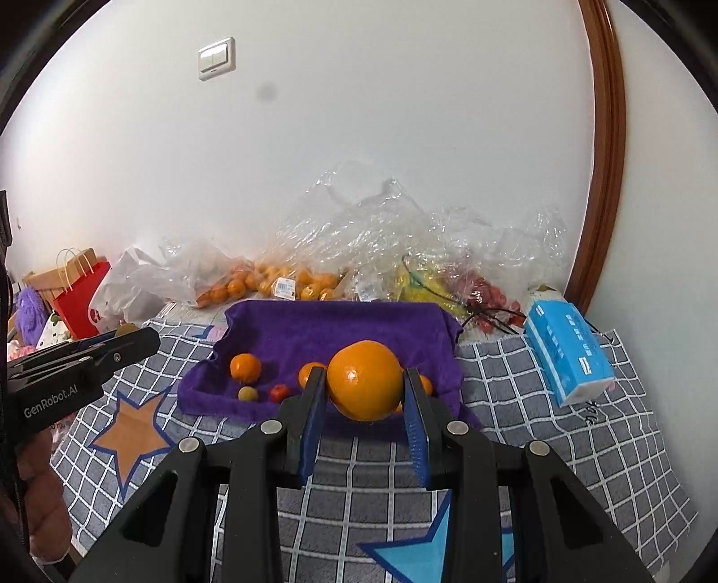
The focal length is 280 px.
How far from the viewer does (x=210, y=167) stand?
1.534ft

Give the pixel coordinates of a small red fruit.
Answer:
(278, 393)

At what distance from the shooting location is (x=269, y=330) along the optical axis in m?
0.440

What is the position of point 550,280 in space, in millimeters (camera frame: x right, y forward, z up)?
(418, 518, 57)

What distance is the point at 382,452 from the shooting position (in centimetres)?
27.2

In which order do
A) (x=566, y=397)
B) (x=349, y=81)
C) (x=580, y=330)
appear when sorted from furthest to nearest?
(x=349, y=81) > (x=580, y=330) > (x=566, y=397)

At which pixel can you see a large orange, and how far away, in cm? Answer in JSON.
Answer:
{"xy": [365, 379], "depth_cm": 10.4}

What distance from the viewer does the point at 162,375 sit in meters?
0.358

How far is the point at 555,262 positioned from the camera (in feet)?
1.615

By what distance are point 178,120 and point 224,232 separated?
295mm

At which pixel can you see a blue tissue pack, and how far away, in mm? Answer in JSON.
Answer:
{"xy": [567, 354], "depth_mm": 281}

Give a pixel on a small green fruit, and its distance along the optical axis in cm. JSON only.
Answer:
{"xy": [248, 395], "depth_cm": 31.4}

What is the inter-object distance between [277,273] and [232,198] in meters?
0.198

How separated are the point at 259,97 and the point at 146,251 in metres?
0.525

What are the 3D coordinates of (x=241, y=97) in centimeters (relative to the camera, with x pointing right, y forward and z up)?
(-23.7, 38.1, 40.1)

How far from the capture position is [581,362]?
26.6 cm

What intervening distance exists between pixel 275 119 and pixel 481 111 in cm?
37.8

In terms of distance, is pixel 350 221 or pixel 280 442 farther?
pixel 350 221

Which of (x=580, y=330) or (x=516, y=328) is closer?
(x=580, y=330)

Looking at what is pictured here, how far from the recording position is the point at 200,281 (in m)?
0.427

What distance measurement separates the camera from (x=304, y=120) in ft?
1.361
